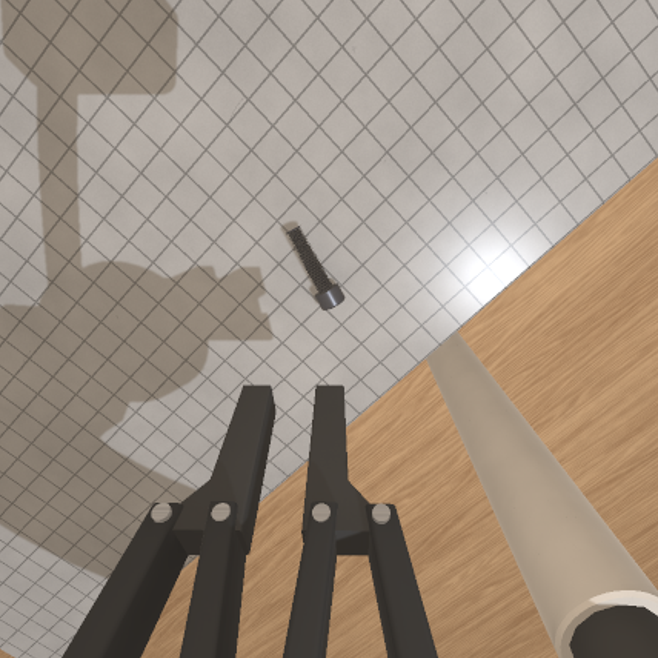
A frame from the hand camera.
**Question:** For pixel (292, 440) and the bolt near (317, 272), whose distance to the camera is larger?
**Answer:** Pixel (292, 440)

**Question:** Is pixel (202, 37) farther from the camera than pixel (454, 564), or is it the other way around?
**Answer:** Pixel (454, 564)

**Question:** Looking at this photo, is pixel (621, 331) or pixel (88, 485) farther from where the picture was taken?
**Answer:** Pixel (621, 331)

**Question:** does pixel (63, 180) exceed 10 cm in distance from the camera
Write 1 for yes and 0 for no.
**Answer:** 1

